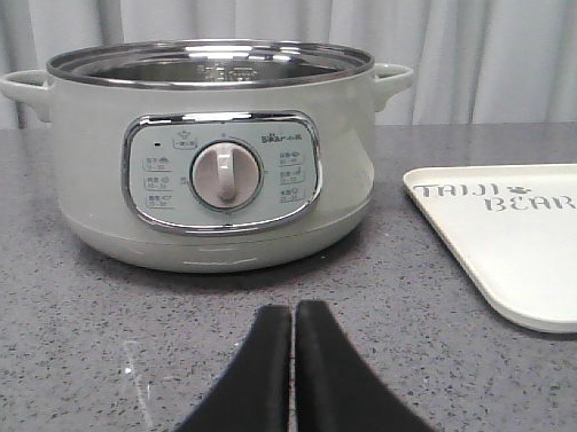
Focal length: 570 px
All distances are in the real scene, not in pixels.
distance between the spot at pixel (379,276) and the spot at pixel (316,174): 9 cm
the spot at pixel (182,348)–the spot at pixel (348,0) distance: 55 cm
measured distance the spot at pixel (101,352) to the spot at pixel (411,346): 17 cm
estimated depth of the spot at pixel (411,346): 32 cm
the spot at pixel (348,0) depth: 72 cm
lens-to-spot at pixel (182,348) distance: 32 cm
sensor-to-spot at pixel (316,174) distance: 35 cm
